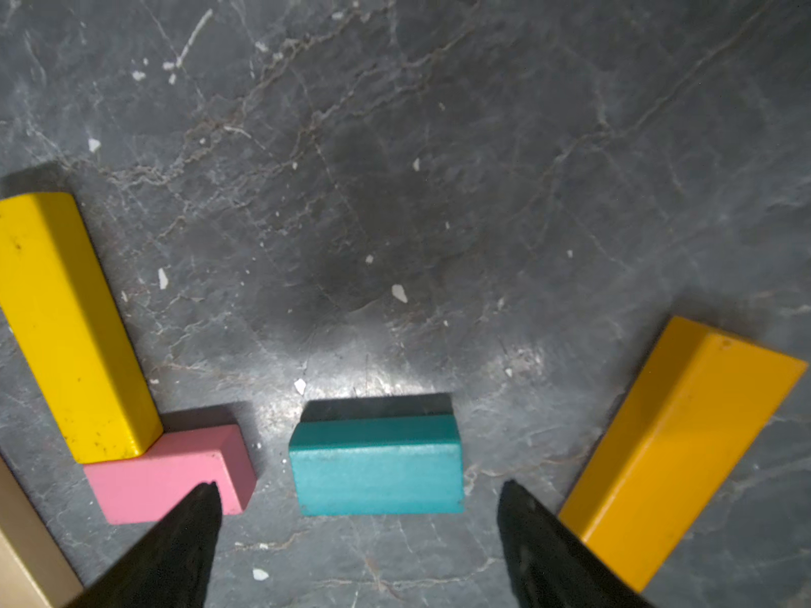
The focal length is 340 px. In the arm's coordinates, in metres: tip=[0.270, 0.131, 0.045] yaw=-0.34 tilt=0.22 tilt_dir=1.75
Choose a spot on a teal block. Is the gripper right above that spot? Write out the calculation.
Teal block: pixel (379, 465)
Where the gripper would land: (376, 441)
Offset right in the image ≈ 0.001 m
Offset up in the image ≈ -0.008 m
Image right, in the arm's axes = (cos(yaw), sin(yaw)) = (cos(-0.34), sin(-0.34)) = (0.943, -0.333)
Image up, in the arm's axes = (-sin(yaw), cos(yaw)) = (0.333, 0.943)
Move = offset right × image right + offset up × image up = 0.001 × (0.943, -0.333) + (-0.008) × (0.333, 0.943) = (-0.002, -0.008) m
Target = tip + move = (0.270, 0.131) + (-0.002, -0.008) = (0.268, 0.123) m
Distance to move = √((-0.002)² + (-0.008)²) = 0.008 m
Lined up (within 0.02 m)? 0.008 < 0.02, so yes
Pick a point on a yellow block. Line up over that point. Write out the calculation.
Yellow block: pixel (711, 387)
Where the gripper would land: (376, 441)
Offset right in the image ≈ 0.098 m
Offset up in the image ≈ 0.026 m
Image right, in the arm's axes = (cos(yaw), sin(yaw)) = (cos(-0.34), sin(-0.34)) = (0.943, -0.333)
Image up, in the arm's axes = (-sin(yaw), cos(yaw)) = (0.333, 0.943)
Move = offset right × image right + offset up × image up = 0.098 × (0.943, -0.333) + 0.026 × (0.333, 0.943) = (0.101, -0.008) m
Target = tip + move = (0.270, 0.131) + (0.101, -0.008) = (0.371, 0.123) m
Distance to move = √(0.101² + (-0.008)²) = 0.101 m
Lined up before the move (within 0.02 m)? 0.101 ≥ 0.02, so no
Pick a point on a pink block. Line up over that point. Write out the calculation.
Pink block: pixel (140, 486)
Where the gripper would land: (376, 441)
Offset right in the image ≈ -0.092 m
Offset up in the image ≈ -0.025 m
Image right, in the arm's axes = (cos(yaw), sin(yaw)) = (cos(-0.34), sin(-0.34)) = (0.943, -0.333)
Image up, in the arm's axes = (-sin(yaw), cos(yaw)) = (0.333, 0.943)
Move = offset right × image right + offset up × image up = -0.092 × (0.943, -0.333) + (-0.025) × (0.333, 0.943) = (-0.095, 0.007) m
Target = tip + move = (0.270, 0.131) + (-0.095, 0.007) = (0.175, 0.138) m
Distance to move = √((-0.095)² + 0.007²) = 0.095 m
Lined up before the move (within 0.02 m)? 0.095 ≥ 0.02, so no
